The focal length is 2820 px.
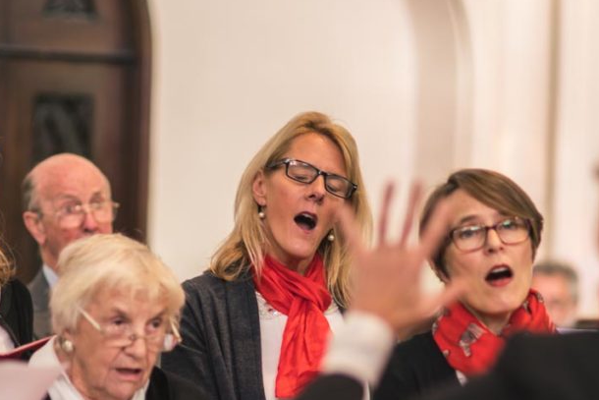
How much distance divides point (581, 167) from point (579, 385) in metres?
11.1

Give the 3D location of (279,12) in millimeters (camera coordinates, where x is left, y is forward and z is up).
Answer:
(96, 13401, 891)

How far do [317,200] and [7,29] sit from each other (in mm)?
5614

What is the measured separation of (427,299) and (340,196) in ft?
10.6

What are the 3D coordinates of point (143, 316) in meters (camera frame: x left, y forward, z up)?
(0.31, 5.65, -0.23)

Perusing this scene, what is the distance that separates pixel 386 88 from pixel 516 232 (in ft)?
25.3

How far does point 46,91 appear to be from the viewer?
12771 mm

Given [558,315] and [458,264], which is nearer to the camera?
[458,264]

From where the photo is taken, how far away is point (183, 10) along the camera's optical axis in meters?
12.9

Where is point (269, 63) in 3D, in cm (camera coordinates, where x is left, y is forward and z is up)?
(14, 1333, 65)

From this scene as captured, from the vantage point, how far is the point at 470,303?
646cm

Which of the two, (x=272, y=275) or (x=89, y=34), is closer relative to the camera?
(x=272, y=275)

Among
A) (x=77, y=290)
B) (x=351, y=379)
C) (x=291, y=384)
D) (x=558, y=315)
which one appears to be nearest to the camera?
(x=351, y=379)

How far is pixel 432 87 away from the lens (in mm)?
14261

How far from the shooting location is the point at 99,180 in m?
9.12

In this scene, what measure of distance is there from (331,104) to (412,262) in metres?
9.93

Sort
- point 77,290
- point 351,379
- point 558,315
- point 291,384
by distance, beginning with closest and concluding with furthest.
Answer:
point 351,379 → point 77,290 → point 291,384 → point 558,315

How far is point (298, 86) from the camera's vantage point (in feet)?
44.3

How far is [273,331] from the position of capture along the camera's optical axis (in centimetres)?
690

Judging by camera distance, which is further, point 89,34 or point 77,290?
point 89,34

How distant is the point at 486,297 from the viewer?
6438mm

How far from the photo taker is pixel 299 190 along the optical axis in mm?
7068

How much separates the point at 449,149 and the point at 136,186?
1952 millimetres
